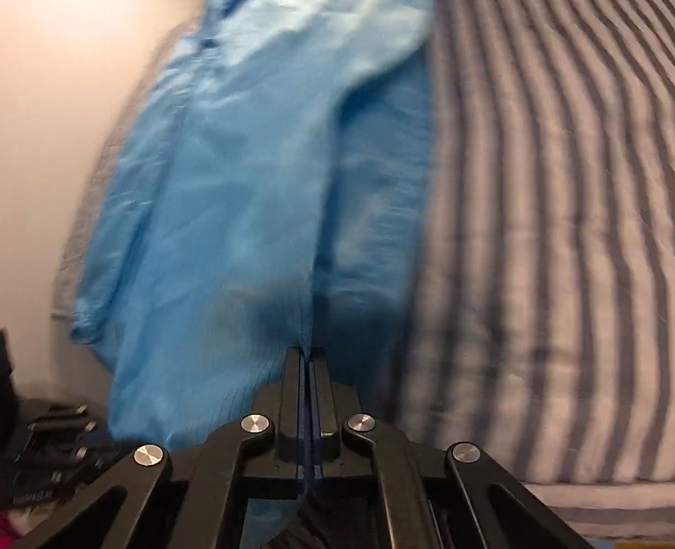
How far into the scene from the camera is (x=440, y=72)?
8.33 inches

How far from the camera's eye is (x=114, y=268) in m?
0.336

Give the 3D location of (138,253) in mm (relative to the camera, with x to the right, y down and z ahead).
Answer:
(-211, -21, 323)

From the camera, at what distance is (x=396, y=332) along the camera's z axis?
0.585 ft

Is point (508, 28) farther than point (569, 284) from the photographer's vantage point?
Yes

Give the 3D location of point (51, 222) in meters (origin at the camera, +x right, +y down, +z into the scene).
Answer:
(-0.555, -0.098, 0.493)

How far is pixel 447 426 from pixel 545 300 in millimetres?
77

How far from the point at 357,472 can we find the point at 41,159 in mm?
743

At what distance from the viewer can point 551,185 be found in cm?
15.6

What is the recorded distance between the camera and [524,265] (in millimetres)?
155

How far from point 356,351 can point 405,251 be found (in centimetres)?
6.0

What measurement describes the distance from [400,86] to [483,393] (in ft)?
0.656

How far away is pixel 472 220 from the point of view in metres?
0.176

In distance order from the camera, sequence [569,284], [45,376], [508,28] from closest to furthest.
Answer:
[569,284], [508,28], [45,376]

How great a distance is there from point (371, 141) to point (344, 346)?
124 millimetres

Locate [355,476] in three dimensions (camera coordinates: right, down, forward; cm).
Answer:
(0.5, 4.6, 6.9)

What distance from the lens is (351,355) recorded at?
17.8cm

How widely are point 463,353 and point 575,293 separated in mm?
64

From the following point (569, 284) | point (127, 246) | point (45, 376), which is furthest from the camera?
point (45, 376)

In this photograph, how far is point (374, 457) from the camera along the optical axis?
0.070 m

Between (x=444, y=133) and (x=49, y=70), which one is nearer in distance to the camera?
(x=444, y=133)

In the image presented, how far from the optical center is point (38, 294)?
0.478 metres

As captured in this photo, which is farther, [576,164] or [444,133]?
[444,133]
